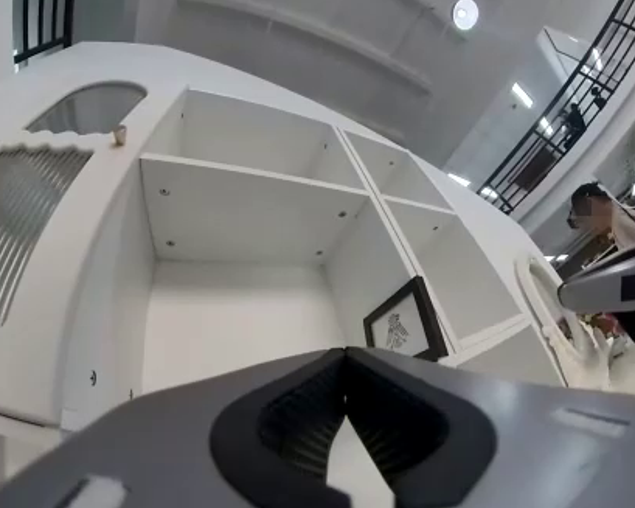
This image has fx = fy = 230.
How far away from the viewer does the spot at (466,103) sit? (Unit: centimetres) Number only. 357.7
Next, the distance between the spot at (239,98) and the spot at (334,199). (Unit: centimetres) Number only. 36.5
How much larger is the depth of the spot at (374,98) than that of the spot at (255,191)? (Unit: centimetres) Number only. 332.6
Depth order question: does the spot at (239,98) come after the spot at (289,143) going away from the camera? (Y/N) N
